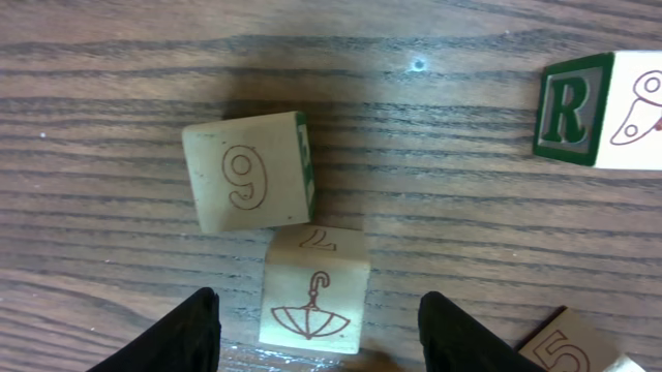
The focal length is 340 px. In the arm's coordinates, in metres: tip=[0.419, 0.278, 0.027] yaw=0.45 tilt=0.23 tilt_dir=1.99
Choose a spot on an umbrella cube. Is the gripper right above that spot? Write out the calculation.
Umbrella cube: at (312, 301)
Going straight down, the gripper lands at: (327, 304)
Offset right in the picture ≈ -0.004 m
Offset up in the picture ≈ 0.001 m
Picture right, in the arm's axes = (cos(yaw), sin(yaw)) = (cos(0.45), sin(0.45)) = (0.900, 0.435)
Picture up, in the arm's axes = (-sin(yaw), cos(yaw)) = (-0.435, 0.900)
Move = offset right * picture right + offset up * picture up = -0.004 * (0.900, 0.435) + 0.001 * (-0.435, 0.900) = (-0.004, -0.001) m
New position = tip + move = (0.419, 0.278) + (-0.004, -0.001) = (0.415, 0.277) m
Length of the move = sqrt((-0.004)^2 + (-0.001)^2) = 0.004 m
Lined up (within 0.02 m)? 0.004 < 0.02, so yes
